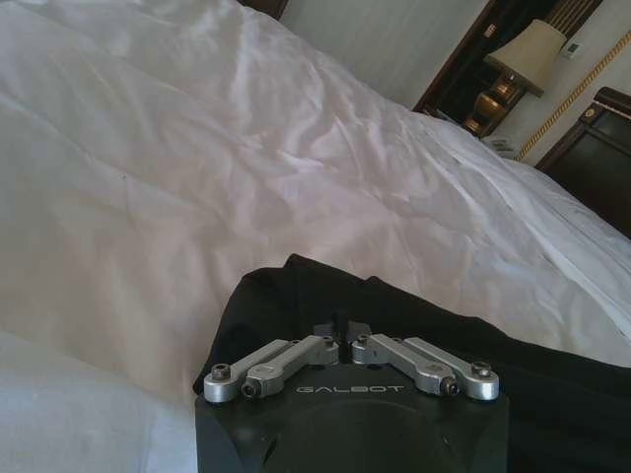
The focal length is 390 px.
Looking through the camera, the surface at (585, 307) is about 28 inches away.
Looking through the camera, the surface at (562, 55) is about 96 inches away.
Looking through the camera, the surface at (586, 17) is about 94 inches away.
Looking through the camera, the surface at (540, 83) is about 92 inches away.
